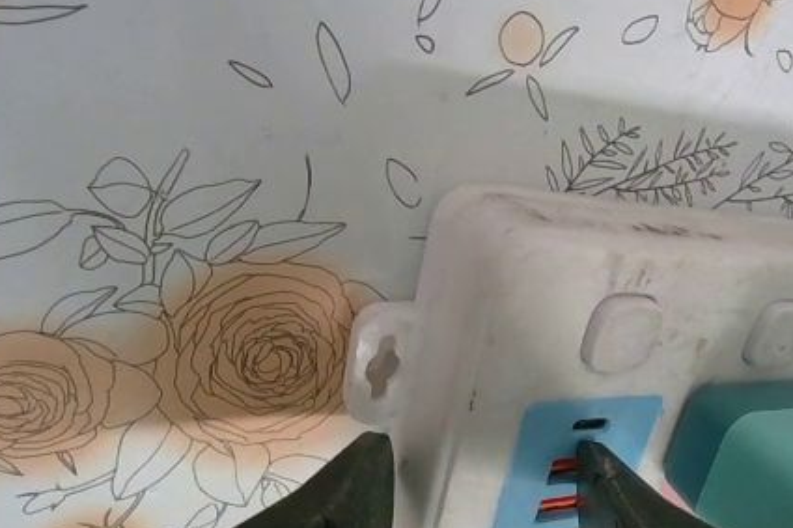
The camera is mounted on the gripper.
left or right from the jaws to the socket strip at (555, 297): right
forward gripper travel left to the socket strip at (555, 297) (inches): 0.3
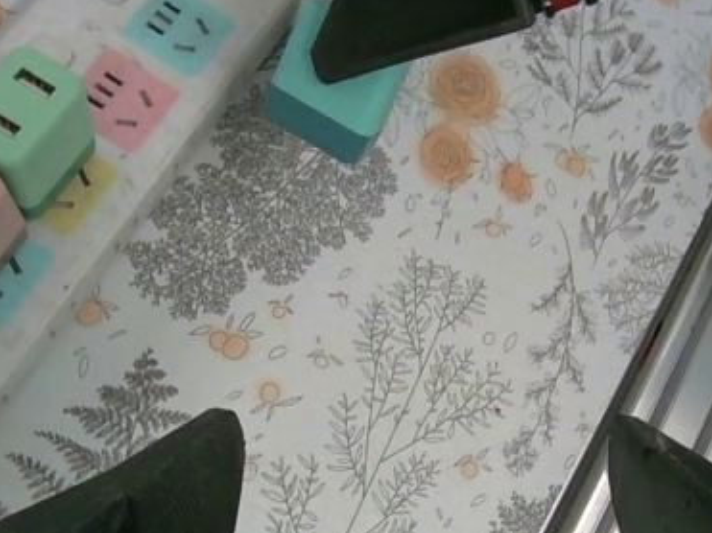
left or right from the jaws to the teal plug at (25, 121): left
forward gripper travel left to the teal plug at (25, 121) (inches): 4.8
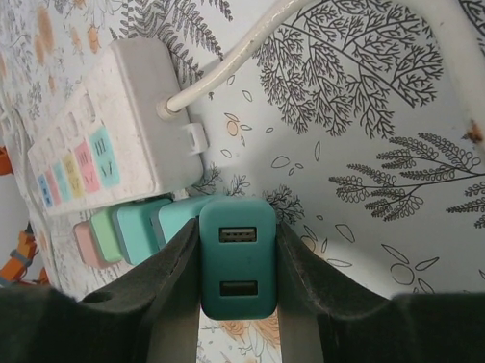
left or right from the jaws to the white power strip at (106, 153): left
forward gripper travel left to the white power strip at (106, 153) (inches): 2.9
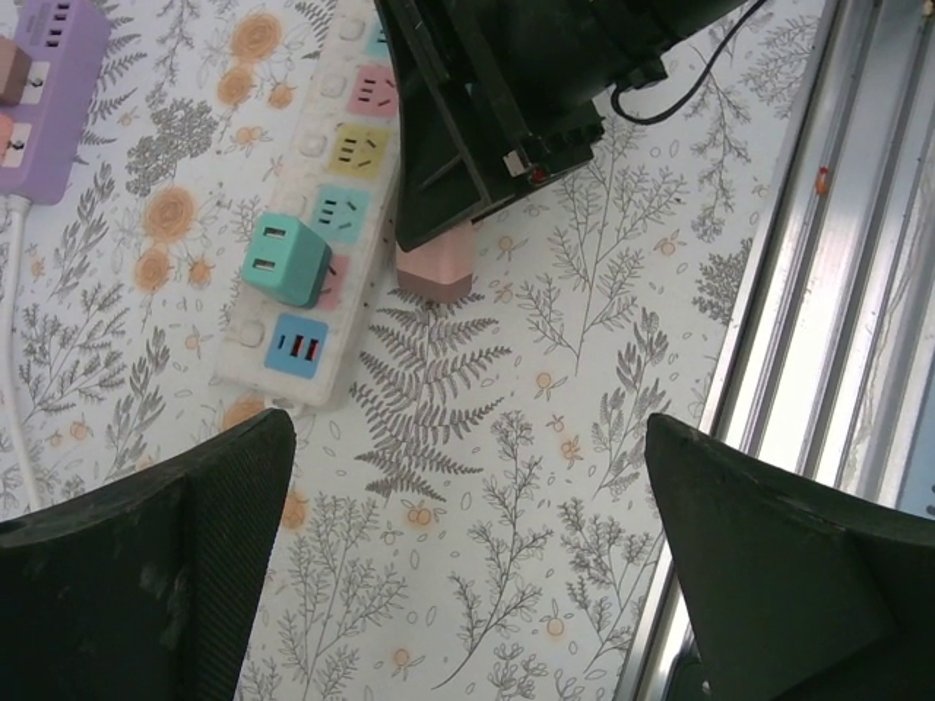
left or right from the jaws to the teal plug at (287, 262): left
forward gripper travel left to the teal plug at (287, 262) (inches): 5.7
